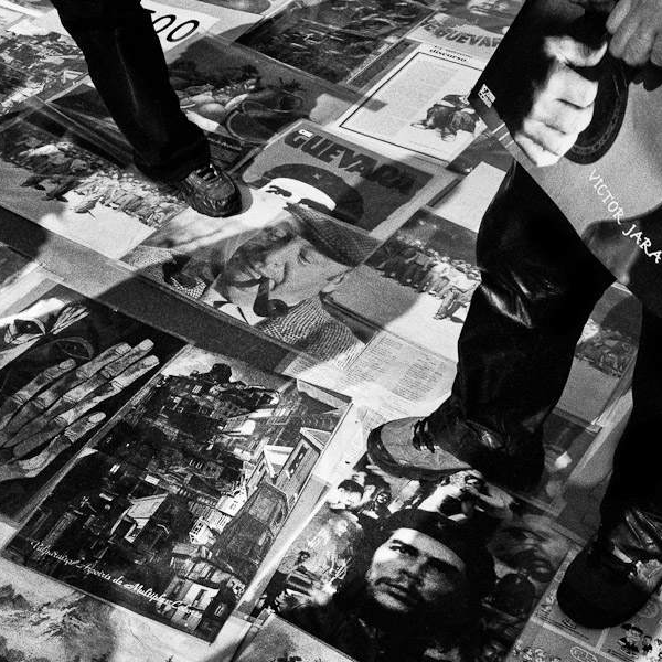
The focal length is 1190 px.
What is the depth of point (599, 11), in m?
1.365
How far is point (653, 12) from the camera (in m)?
1.292
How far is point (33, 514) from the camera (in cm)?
180.7
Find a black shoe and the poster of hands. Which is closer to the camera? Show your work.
Black shoe: at (452, 449), depth: about 177.8 cm
Poster of hands: at (21, 398), depth: about 195.6 cm
Comparison: 177.8 < 195.6
Closer to the camera: black shoe
